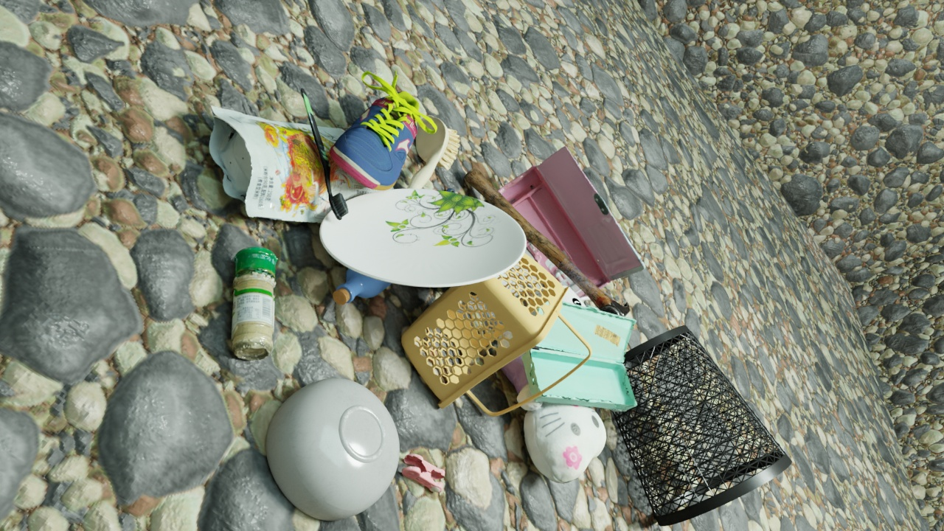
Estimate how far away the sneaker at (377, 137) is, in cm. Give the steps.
Opposite edges: (407, 92), (344, 171)
True size across the line of sight ≈ 12.7 cm
Apparent size = √((407 - 344)² + (171 - 92)²) = 101 px
Focal length ≈ 680 px
Depth = focal length × true size / apparent size = 680 × 12.7 / 101 = 85.5 cm
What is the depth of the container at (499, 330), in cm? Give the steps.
Opposite edges: (414, 367), (559, 282)
True size across the line of sight ≈ 20.1 cm
Apparent size = √((559 - 414)² + (367 - 282)²) = 168 px
Depth = focal length × true size / apparent size = 680 × 20.1 / 168 = 81.4 cm
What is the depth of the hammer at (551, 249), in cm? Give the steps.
Opposite edges: (467, 173), (622, 315)
True size across the line of sight ≈ 32.4 cm
Apparent size = √((622 - 467)² + (315 - 173)²) = 210 px
Depth = focal length × true size / apparent size = 680 × 32.4 / 210 = 104.9 cm
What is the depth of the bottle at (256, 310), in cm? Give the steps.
Opposite edges: (256, 246), (251, 360)
True size across the line of sight ≈ 11.2 cm
Apparent size = √((256 - 251)² + (360 - 246)²) = 114 px
Depth = focal length × true size / apparent size = 680 × 11.2 / 114 = 66.8 cm
